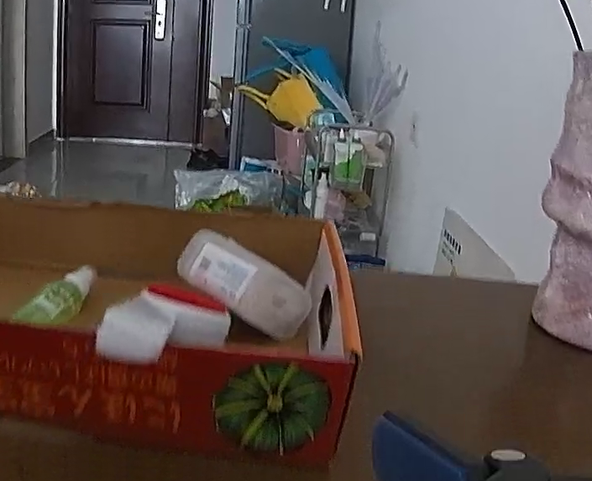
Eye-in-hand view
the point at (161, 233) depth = 49.7 cm.
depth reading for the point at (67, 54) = 434.8 cm.
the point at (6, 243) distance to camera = 49.7 cm.
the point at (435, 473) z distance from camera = 10.8 cm.
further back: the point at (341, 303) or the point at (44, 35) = The point at (44, 35).
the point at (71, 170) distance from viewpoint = 374.5 cm.
